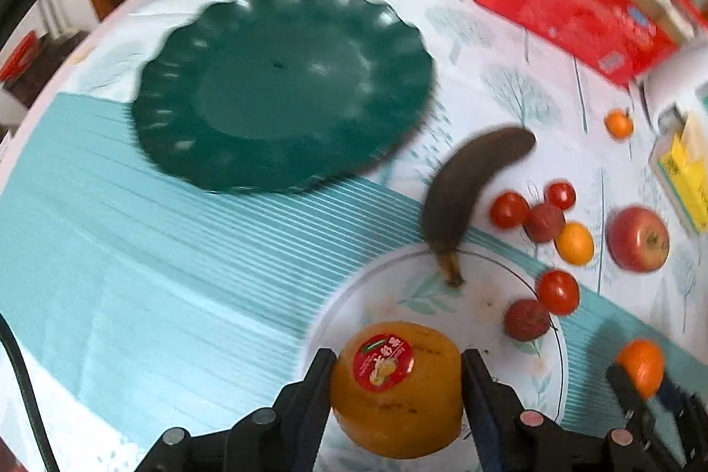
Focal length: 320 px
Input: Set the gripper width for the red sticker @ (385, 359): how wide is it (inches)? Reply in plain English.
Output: I'd say 0.8 in.
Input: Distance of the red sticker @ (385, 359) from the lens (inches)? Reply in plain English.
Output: 3.6 in or so.
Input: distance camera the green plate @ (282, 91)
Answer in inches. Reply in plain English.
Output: Roughly 7.7 in from the viewpoint.
